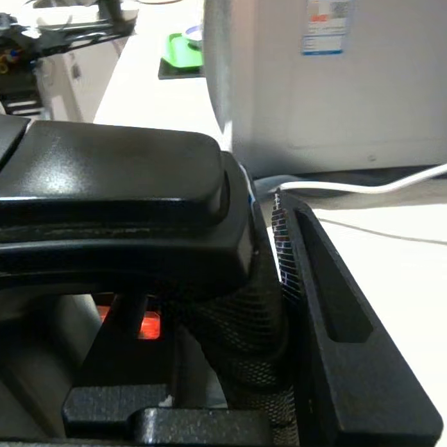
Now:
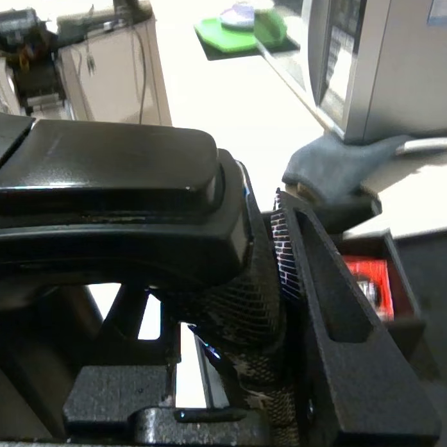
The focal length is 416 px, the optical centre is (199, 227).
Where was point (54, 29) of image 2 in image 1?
[35, 37]
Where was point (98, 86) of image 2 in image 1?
[84, 95]
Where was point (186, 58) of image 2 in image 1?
[136, 75]
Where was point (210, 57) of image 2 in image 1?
[161, 75]
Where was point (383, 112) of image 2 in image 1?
[270, 146]
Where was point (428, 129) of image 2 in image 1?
[326, 167]
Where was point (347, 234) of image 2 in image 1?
hidden
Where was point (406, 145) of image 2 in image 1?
[288, 184]
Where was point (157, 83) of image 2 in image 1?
hidden
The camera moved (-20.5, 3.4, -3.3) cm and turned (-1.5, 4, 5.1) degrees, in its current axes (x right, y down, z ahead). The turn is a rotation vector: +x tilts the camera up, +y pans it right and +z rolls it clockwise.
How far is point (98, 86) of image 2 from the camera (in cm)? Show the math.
Match in image 1: (84, 95)
Lens distortion: small
With the camera's turn undone = (84, 95) rotated by (1.5, -4, -5.1) degrees = (39, 92)
Disparity in x = 39 − 98 = -59 px
Pixels from centre = 39 − 199 = -160 px
Depth = (focal length × move right − pixels from centre × move ahead) ÷ disparity = (416 × (-20.5) − (-160) × (-3.3)) ÷ (-59) = (-8528 − 528) ÷ (-59) = -9056 ÷ (-59) = 153.5 cm
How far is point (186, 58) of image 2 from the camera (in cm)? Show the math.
Match in image 1: (136, 75)
Lens distortion: small
With the camera's turn undone = (136, 75) rotated by (1.5, -4, -5.1) degrees = (91, 68)
Disparity in x = 91 − 186 = -95 px
Pixels from centre = 91 − 199 = -108 px
Depth = (focal length × move right − pixels from centre × move ahead) ÷ disparity = (416 × (-20.5) − (-108) × (-3.3)) ÷ (-95) = (-8528 − 356.4) ÷ (-95) = -8884.4 ÷ (-95) = 93.5 cm
